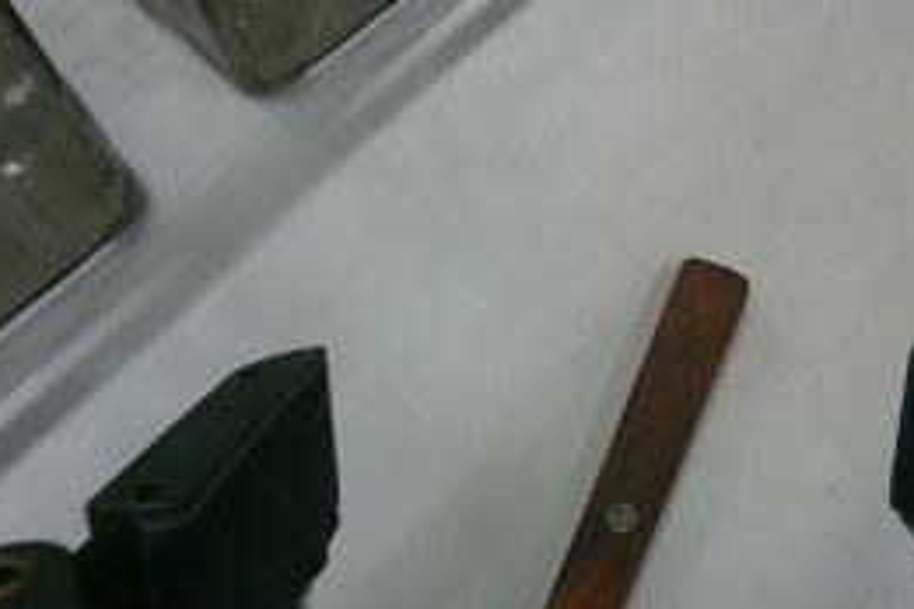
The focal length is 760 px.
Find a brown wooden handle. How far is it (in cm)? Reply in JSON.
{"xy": [709, 292], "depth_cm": 16.7}
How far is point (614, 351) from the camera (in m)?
0.171
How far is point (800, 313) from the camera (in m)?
0.178
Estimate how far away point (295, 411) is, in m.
0.085
